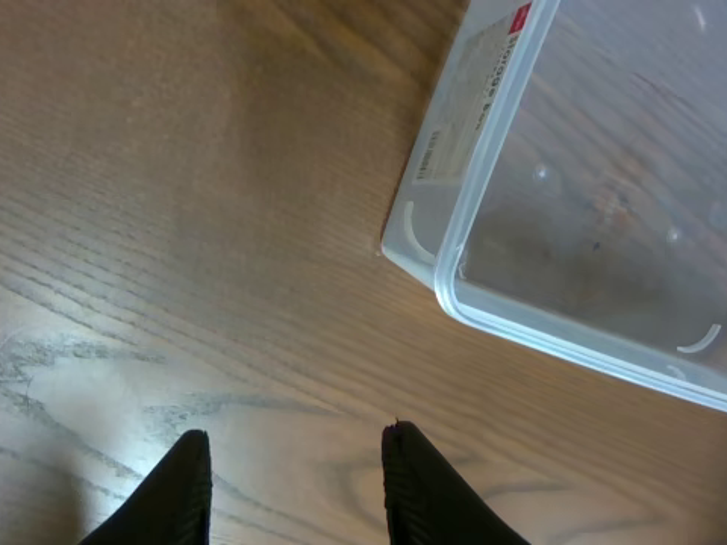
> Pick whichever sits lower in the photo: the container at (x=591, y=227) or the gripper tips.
the gripper tips
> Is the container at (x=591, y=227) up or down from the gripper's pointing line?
down
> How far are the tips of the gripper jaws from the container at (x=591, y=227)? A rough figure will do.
30 cm
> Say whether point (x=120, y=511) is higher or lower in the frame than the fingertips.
lower
